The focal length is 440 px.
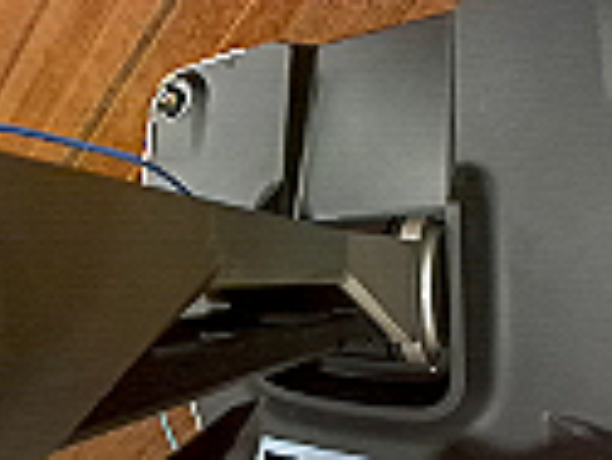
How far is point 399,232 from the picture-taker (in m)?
0.350

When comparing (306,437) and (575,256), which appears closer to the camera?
(575,256)

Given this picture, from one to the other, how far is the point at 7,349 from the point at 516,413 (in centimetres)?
35.4

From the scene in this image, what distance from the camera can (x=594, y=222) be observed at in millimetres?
344

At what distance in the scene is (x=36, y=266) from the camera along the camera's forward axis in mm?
110

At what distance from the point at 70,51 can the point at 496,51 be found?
1.075 meters

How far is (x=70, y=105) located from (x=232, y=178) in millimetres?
799

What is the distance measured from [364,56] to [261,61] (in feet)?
0.412

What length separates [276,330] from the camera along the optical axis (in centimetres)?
22.7

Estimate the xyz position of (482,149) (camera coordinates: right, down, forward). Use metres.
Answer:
(0.160, -0.074, 0.393)

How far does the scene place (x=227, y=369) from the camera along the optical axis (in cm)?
19.0

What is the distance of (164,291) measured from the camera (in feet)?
0.459

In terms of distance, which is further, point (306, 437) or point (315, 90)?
point (315, 90)

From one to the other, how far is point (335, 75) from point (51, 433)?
1.623 ft

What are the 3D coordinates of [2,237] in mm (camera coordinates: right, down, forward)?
(-69, 2, 107)

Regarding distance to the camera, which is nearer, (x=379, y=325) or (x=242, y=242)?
(x=242, y=242)

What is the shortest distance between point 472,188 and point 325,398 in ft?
0.760

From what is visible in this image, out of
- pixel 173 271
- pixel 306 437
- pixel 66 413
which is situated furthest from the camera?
pixel 306 437

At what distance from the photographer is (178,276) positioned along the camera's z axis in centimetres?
14.5

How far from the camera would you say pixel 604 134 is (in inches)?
13.82

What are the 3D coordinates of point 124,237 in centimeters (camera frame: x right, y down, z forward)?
(-5.1, 0.2, 12.9)

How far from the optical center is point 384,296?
0.287 metres

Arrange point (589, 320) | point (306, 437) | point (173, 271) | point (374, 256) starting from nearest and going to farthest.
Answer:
point (173, 271) < point (374, 256) < point (589, 320) < point (306, 437)
